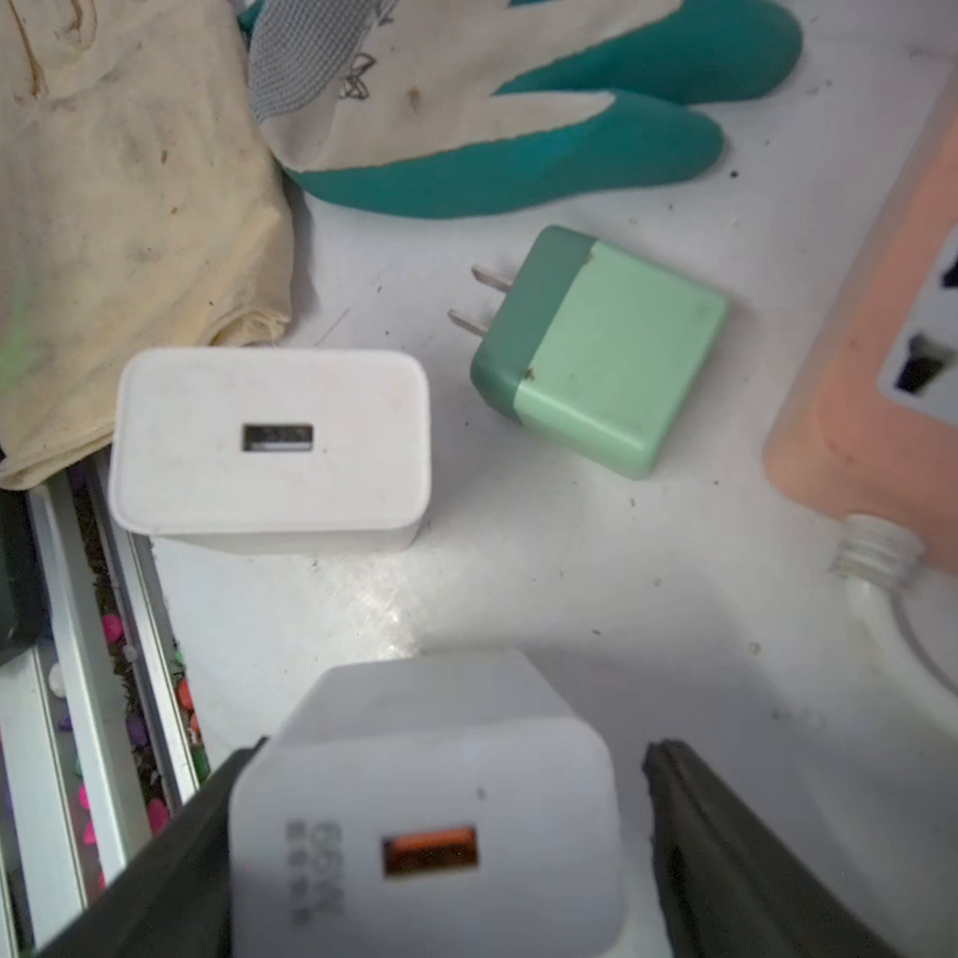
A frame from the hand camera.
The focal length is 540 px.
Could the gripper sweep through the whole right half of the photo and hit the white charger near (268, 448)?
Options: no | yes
no
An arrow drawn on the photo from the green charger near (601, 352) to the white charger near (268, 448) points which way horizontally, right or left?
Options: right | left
left
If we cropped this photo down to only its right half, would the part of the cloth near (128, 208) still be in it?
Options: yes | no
no
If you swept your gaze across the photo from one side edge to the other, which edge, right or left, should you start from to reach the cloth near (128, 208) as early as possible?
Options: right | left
left
